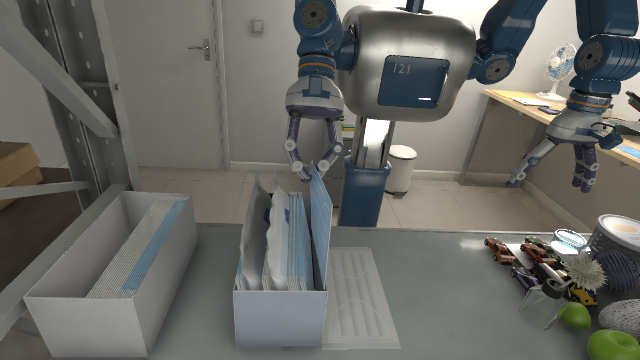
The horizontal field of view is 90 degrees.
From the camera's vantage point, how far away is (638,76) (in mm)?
2102

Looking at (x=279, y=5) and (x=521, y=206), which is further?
(x=521, y=206)

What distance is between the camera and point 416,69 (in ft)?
2.53

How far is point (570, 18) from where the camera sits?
2467 mm

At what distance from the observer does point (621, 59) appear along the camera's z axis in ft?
1.64

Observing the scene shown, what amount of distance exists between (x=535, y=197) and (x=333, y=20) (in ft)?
10.23

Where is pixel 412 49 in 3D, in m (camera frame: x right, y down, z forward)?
(0.214, -0.302, 0.749)

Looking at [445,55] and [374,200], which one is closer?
[445,55]

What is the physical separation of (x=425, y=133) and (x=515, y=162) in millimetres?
973

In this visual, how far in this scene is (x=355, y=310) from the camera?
466 millimetres

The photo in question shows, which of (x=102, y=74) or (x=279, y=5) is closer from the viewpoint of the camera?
(x=102, y=74)

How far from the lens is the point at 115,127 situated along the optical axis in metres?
0.49

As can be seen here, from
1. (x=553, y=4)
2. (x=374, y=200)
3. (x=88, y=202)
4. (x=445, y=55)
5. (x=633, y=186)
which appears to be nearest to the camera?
(x=88, y=202)

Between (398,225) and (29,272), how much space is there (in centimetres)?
222.6

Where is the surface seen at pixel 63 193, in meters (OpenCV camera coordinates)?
(-0.861, 0.045, 1.086)

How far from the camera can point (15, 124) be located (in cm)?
209.0

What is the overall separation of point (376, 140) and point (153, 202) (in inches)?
29.87

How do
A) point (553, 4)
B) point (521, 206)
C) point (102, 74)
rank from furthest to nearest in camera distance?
point (521, 206) → point (553, 4) → point (102, 74)

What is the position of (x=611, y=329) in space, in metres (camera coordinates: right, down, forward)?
(0.401, 0.205, 0.444)

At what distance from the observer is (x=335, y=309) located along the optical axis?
18.27 inches

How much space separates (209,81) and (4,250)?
191.7 cm

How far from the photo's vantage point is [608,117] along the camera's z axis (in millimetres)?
2110

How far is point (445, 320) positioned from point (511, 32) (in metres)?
0.68
